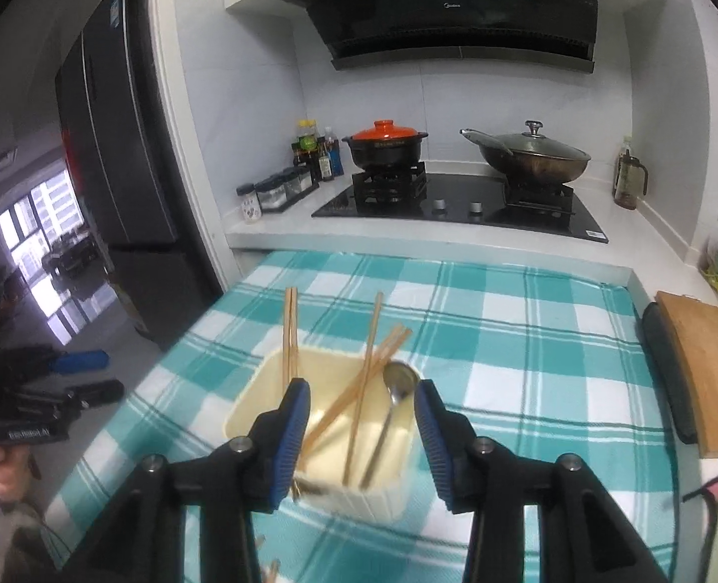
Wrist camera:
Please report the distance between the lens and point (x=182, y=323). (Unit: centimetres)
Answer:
116.8
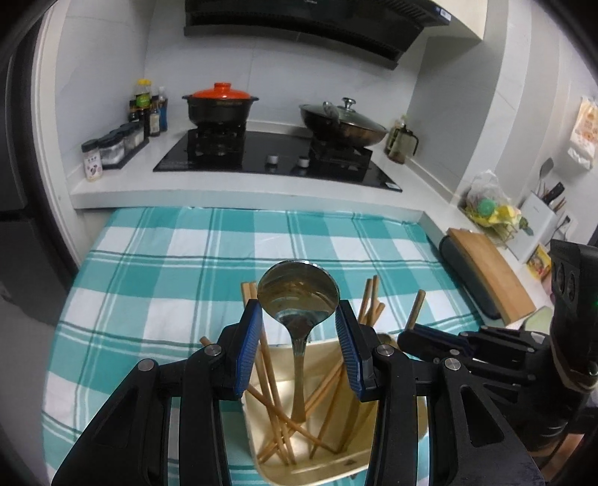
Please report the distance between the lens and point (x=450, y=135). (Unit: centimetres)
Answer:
69.1
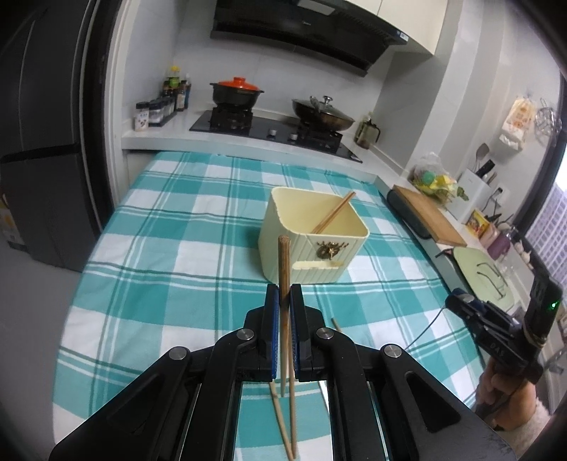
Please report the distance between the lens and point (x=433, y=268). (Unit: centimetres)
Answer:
54.3
